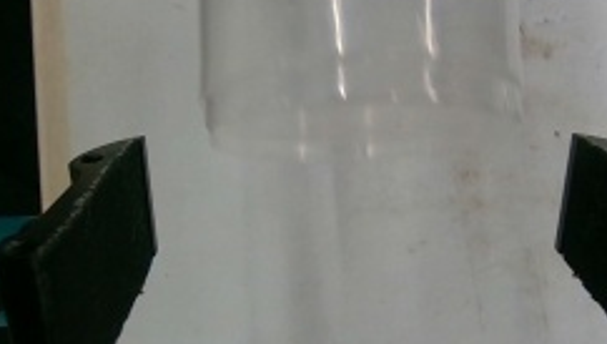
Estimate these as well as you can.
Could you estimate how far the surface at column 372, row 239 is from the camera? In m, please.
0.199

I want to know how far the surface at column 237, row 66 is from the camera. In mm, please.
204

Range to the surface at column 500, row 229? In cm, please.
20.1

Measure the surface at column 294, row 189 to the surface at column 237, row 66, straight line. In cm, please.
5.1

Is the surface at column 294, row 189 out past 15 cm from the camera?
yes

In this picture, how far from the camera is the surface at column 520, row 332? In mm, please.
198

